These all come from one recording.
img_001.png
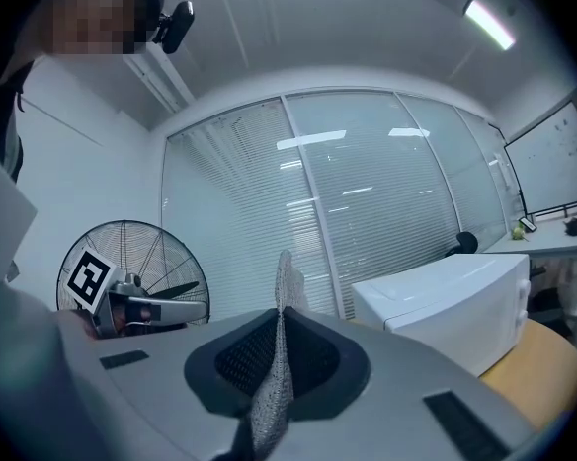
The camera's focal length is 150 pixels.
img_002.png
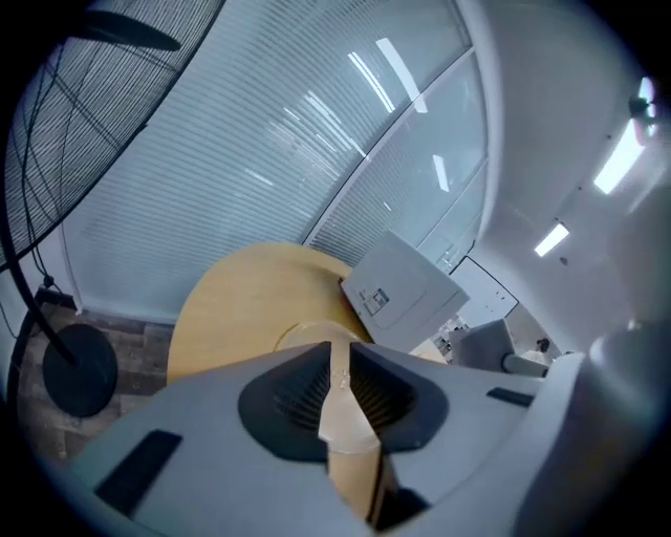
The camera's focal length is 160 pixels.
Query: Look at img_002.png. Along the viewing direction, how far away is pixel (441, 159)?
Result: 81.6 cm.
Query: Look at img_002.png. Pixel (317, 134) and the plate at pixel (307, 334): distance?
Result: 63.8 cm.
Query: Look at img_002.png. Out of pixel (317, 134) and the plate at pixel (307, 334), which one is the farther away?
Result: Pixel (317, 134).
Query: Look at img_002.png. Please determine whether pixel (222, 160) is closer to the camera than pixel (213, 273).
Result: No.
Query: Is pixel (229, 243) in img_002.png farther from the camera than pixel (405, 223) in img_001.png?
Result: No.
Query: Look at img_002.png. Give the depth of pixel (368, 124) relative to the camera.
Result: 51.1 cm.
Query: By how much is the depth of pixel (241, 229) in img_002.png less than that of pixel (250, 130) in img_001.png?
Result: 38.2 cm.
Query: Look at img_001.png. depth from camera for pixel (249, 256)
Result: 82.6 cm.
